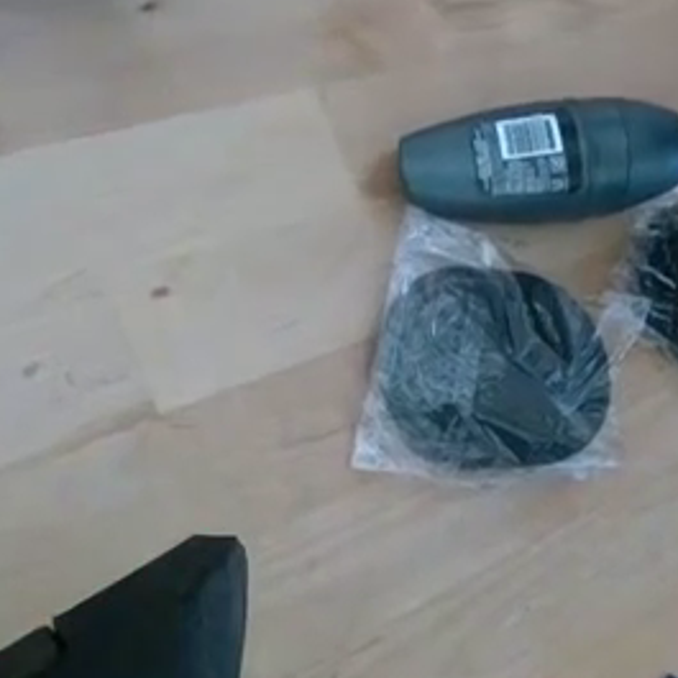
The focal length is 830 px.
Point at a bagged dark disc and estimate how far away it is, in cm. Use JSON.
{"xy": [489, 367], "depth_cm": 29.8}
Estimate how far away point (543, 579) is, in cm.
31.0
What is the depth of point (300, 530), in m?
0.28
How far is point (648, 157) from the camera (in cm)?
31.1
